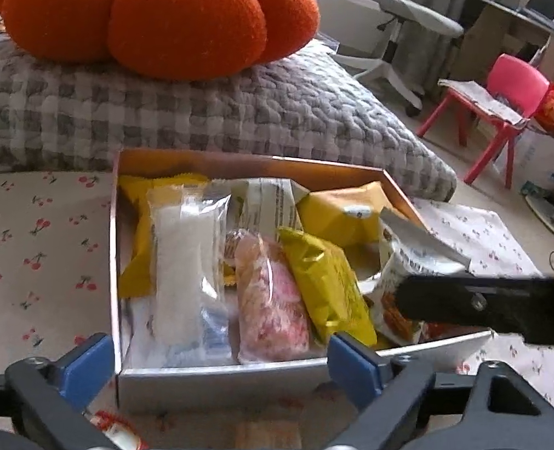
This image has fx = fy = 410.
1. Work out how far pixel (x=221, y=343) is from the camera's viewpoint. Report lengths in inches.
It's roughly 7.9 in from the lens.
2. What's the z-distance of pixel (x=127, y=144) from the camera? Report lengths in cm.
About 34.1 cm from the camera.
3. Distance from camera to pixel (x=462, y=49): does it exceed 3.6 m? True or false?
False.
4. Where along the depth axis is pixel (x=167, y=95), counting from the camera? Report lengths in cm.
Roughly 35.4 cm from the viewpoint.
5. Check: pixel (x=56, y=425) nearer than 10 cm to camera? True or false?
True.
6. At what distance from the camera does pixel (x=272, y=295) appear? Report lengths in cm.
Approximately 22.2 cm.
